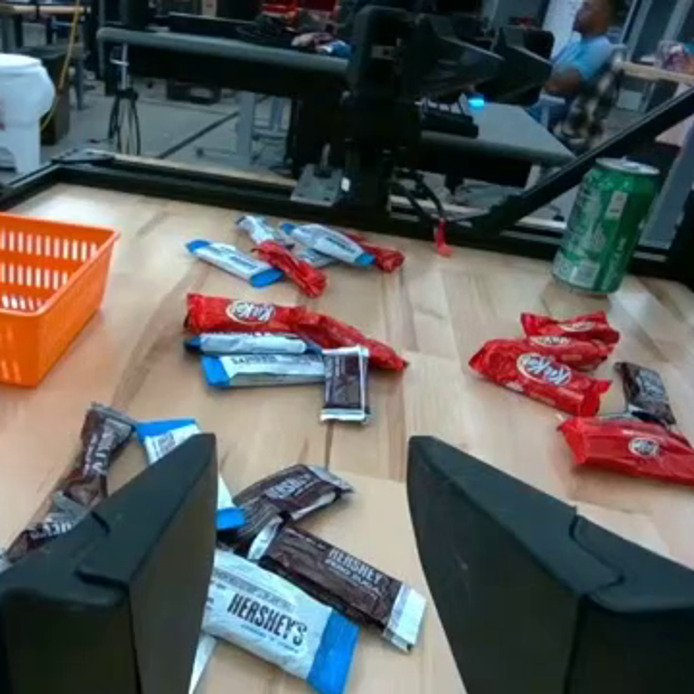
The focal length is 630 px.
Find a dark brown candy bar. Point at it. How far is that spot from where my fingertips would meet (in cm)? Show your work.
Where the fingertips would meet: at (315, 462), depth ≈ 11.0 cm
Dark brown candy bar: at (349, 585), depth ≈ 26.3 cm
Ahead = object depth - fingertip depth = 26.3 - 11.0 = 15.3 cm
Right of the fingertips ≈ 2.9 cm
Down from the fingertips ≈ 7.9 cm
Total distance = √(ahead² + right² + down²) = √(15.3² + 2.9² + 7.9²) = 17.5 cm
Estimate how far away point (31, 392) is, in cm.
37.4
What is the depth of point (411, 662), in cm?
24.5
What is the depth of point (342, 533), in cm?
30.1
